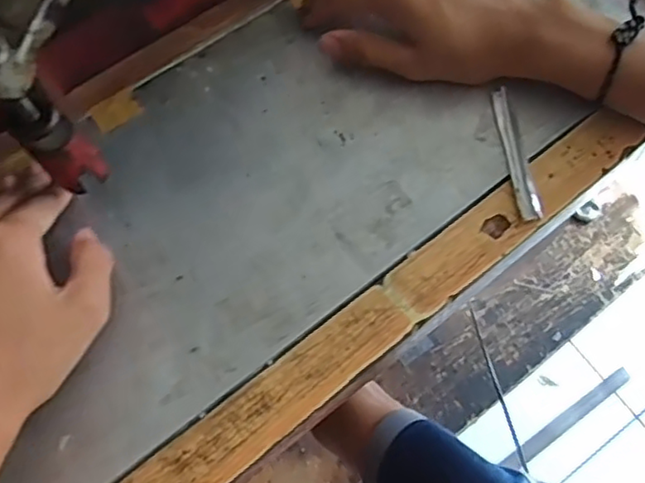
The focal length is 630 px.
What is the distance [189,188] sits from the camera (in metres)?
0.384

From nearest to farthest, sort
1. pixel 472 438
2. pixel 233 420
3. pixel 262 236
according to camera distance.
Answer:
1. pixel 233 420
2. pixel 262 236
3. pixel 472 438

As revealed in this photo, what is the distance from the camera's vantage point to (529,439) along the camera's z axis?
3.609 feet

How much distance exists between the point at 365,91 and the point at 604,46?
5.70 inches

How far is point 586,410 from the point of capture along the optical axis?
1.106 m

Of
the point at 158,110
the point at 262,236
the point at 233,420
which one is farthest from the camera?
the point at 158,110

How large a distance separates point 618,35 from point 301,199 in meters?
0.203

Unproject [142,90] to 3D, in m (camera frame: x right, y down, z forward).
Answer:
(-0.110, -0.095, 0.417)

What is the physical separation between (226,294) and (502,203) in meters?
0.161

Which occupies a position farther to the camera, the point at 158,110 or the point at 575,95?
the point at 158,110

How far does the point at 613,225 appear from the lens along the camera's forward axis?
1221 millimetres

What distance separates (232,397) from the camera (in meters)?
0.328

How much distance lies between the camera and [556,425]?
3.629 ft

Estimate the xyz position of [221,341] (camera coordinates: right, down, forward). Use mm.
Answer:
(-50, 52, 340)

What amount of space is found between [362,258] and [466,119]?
0.109 meters

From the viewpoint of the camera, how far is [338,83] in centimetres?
40.0

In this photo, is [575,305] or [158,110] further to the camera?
[575,305]

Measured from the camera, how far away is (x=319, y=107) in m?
0.393

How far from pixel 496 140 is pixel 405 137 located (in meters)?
0.055

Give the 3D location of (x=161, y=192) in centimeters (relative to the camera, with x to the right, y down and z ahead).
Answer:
(-9.1, -2.9, 38.5)

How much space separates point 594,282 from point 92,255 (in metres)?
1.057

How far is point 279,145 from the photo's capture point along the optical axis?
0.388 metres

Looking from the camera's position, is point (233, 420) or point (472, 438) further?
point (472, 438)
